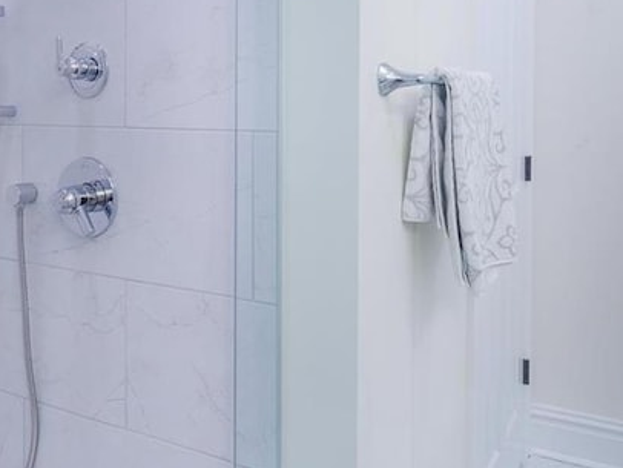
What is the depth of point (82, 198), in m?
1.280
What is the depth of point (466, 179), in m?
1.096
